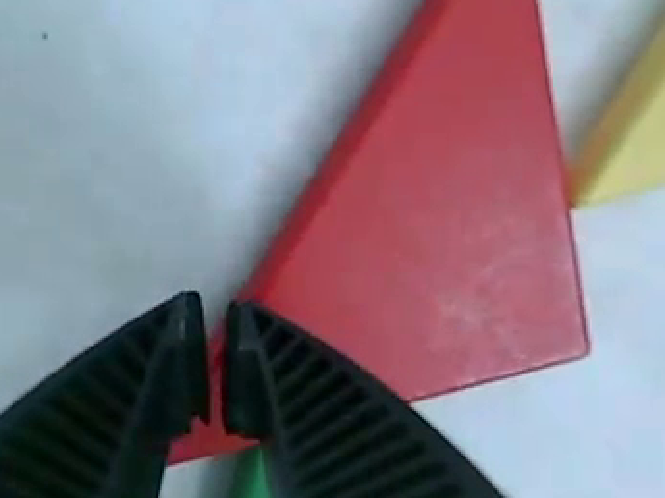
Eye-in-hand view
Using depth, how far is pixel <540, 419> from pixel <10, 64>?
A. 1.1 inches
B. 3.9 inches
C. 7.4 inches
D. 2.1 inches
B
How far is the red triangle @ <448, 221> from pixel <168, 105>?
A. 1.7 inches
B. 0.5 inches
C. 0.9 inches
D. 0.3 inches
A
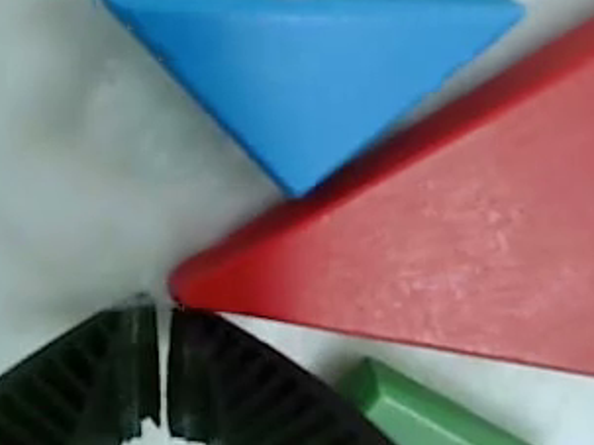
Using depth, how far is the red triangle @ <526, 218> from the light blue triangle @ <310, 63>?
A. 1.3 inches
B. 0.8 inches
A
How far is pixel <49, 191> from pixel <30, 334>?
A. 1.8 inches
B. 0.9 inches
B
